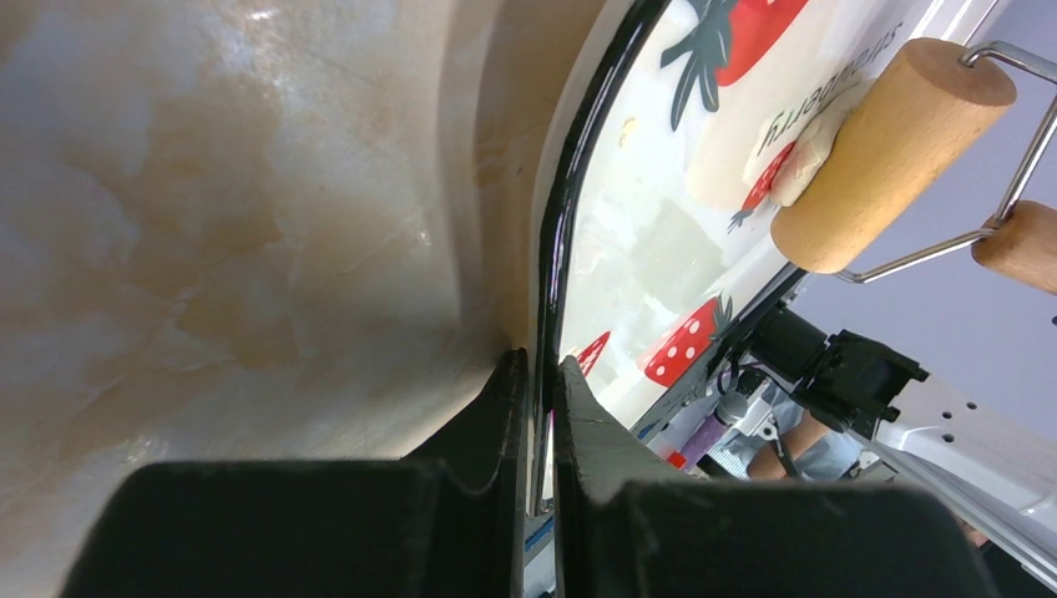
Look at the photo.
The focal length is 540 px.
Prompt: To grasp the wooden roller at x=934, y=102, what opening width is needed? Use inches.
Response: 1.6 inches

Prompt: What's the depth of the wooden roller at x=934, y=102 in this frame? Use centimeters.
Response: 18.4 centimeters

